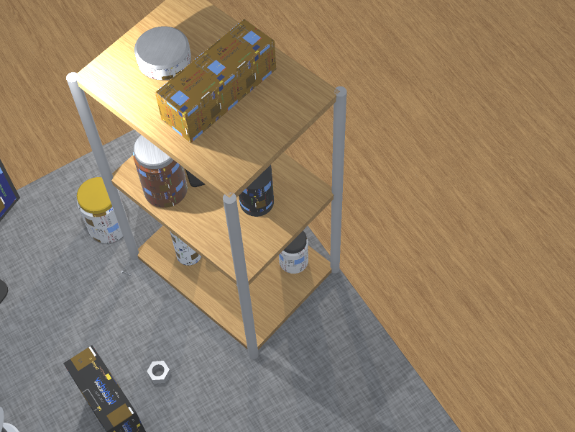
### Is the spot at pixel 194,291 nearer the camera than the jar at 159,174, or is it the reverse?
The jar at 159,174

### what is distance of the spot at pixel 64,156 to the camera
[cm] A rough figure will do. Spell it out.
Three hundred twenty-eight centimetres

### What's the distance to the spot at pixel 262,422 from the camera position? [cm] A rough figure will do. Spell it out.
One hundred ninety centimetres

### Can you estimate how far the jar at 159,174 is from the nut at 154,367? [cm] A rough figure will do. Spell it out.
Forty-six centimetres

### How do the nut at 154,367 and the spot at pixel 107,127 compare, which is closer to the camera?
The nut at 154,367

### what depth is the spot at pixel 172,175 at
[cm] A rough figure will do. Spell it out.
One hundred sixty-nine centimetres

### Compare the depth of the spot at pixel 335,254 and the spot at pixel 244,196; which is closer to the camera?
The spot at pixel 244,196

